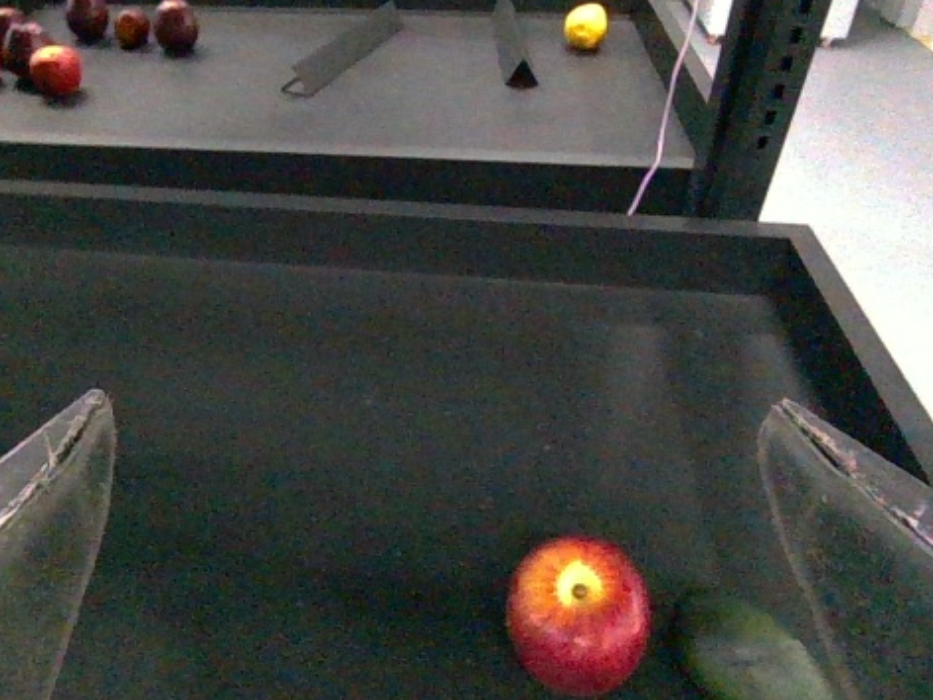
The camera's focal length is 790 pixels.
Left or right: where is the green vegetable at 748,659 relative to the jaws? Answer: Right
How far must the jaws travel forward to reach the level of the green vegetable at 748,659? Answer: Roughly 18.3 centimeters
